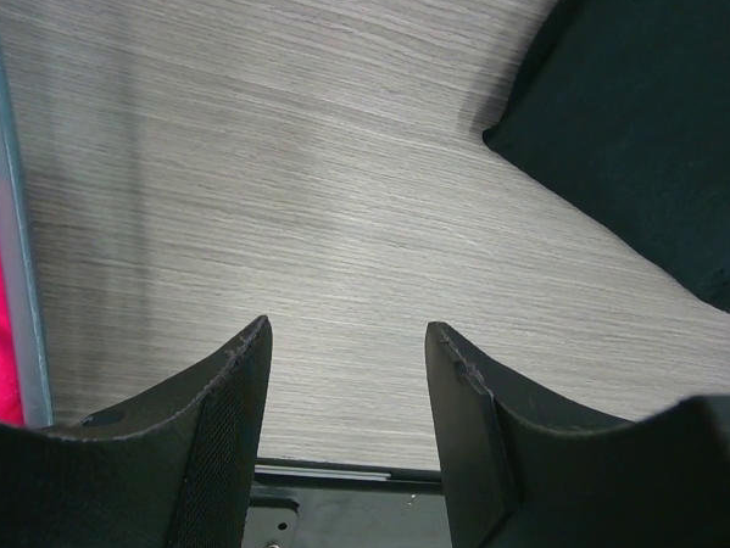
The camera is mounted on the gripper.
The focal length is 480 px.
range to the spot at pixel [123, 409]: 8.0 centimeters
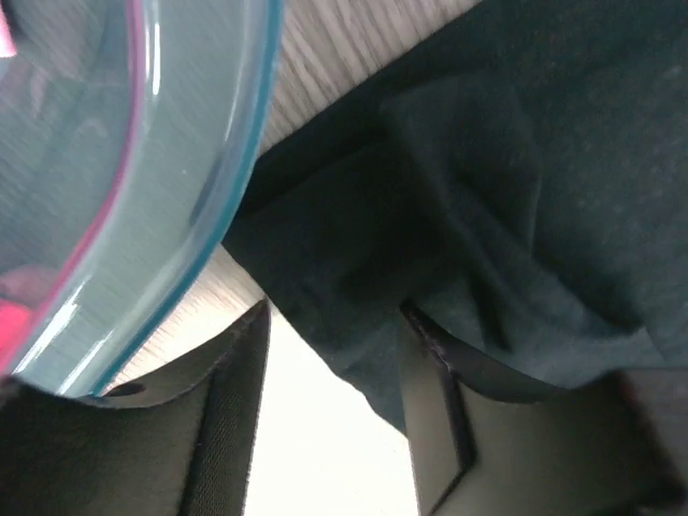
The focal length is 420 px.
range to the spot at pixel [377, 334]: 15.3 centimeters
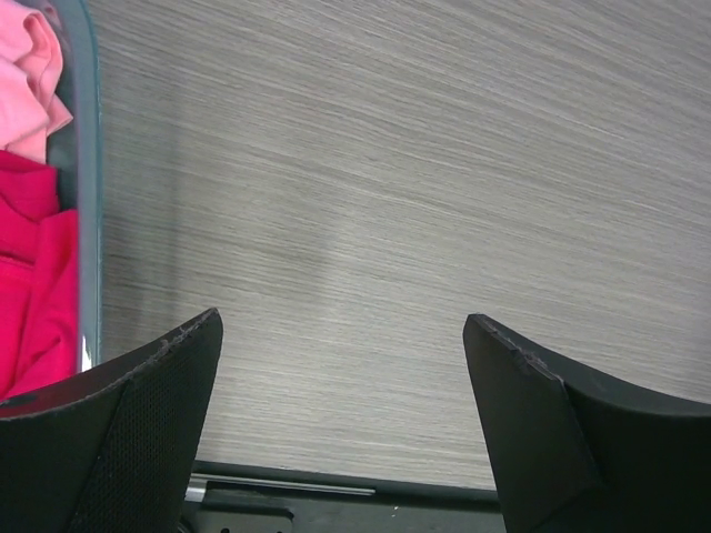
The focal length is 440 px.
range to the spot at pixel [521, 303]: 37.3 centimeters
